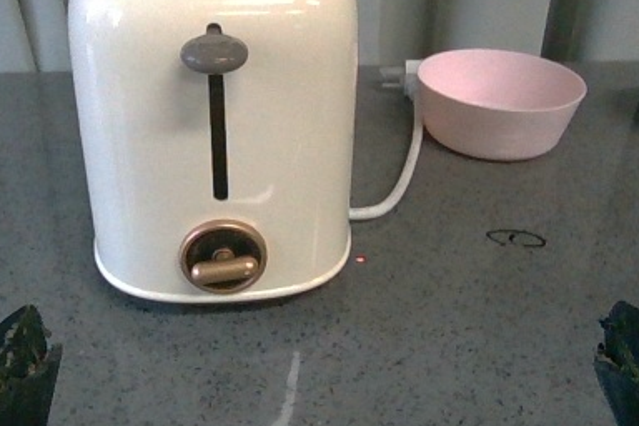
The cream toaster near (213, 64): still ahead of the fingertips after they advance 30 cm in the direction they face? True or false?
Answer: False.
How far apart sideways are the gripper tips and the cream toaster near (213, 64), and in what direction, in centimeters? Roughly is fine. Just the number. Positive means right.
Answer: -2
